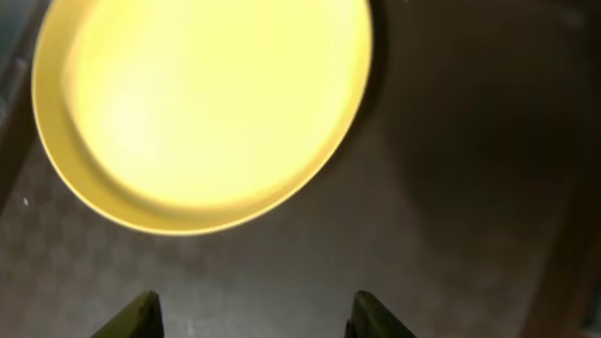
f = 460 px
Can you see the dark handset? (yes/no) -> No.
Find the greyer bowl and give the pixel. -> I don't see a greyer bowl.
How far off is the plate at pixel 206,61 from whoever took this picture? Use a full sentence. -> Along the camera's viewing axis, the plate at pixel 206,61 is 245 mm out.
